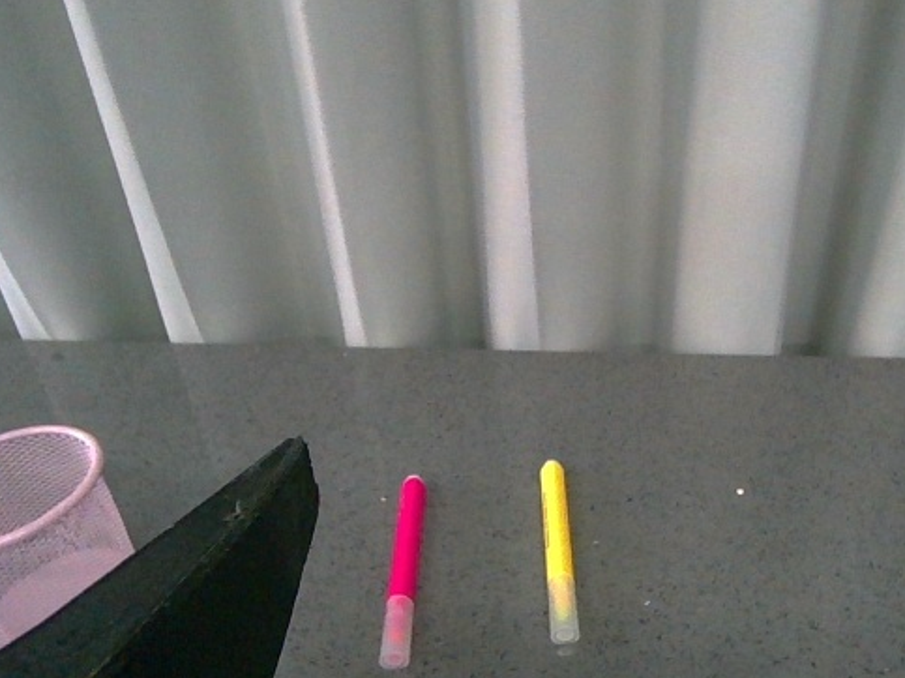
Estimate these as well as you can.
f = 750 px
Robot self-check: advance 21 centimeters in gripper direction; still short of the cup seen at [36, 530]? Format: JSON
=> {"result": false}
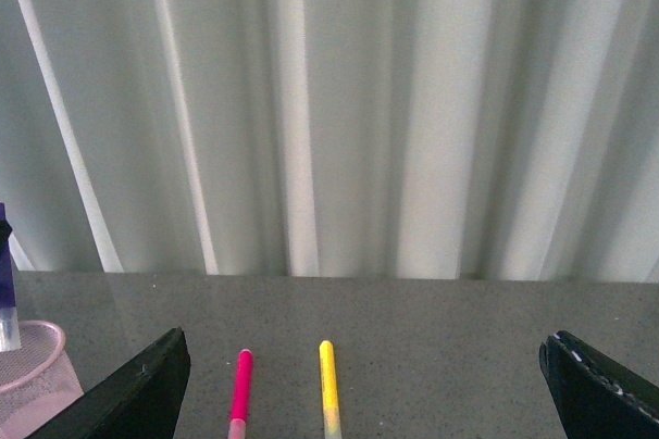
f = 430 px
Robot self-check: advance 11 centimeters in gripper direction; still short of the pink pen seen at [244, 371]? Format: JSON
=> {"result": true}
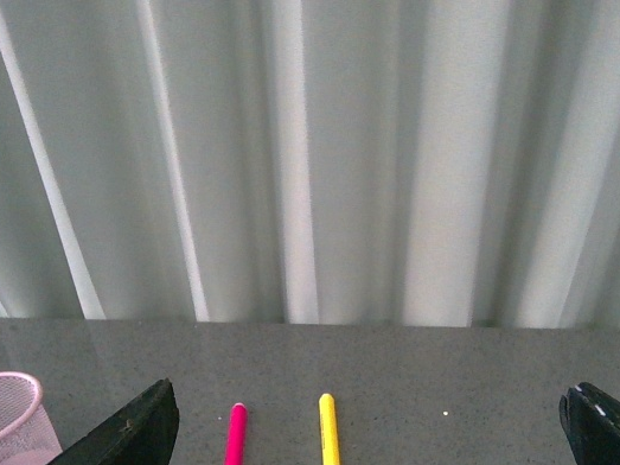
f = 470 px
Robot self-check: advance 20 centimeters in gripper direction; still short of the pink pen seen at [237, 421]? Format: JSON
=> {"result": true}
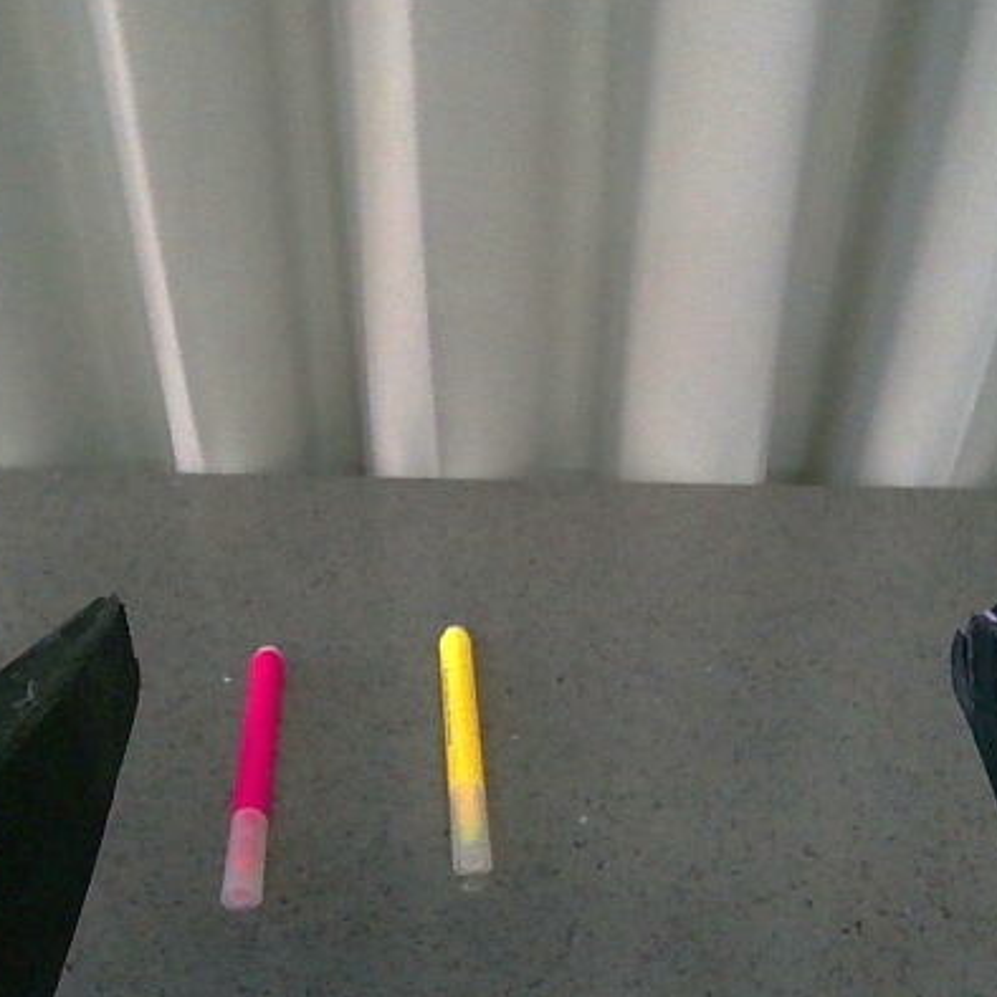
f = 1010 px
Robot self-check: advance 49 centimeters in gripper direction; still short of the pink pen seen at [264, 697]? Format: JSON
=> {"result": false}
